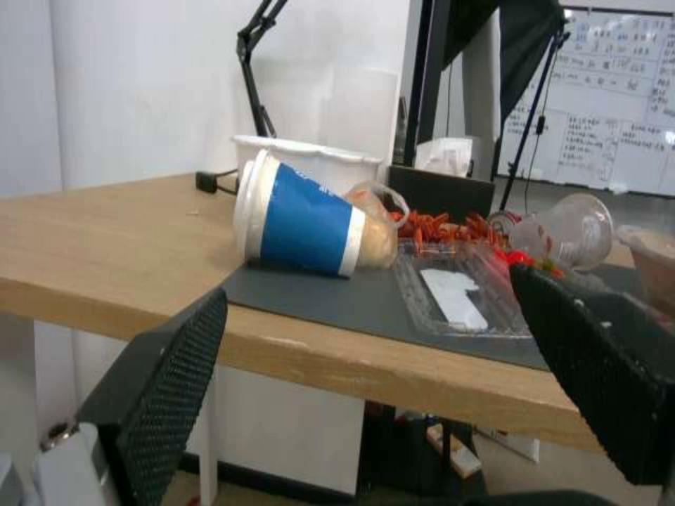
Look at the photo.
[request] What depth would a depth sensor at the camera report for the table @ (105, 239)?
1: 99.6 centimeters
2: 21.6 centimeters
3: 59.8 centimeters
4: 35.9 centimeters
[reply] 4
[request] distance from camera to point (467, 393)?
1: 13.5 centimeters
2: 8.2 centimeters
3: 22.4 centimeters
[reply] 3
[request] Which one is more distant from the lens: point (58, 32) or point (645, 427)?
1: point (58, 32)
2: point (645, 427)
[reply] 1
[request] Estimate the distance from the camera to point (669, 199).
1: 258.5 centimeters
2: 148.4 centimeters
[reply] 1
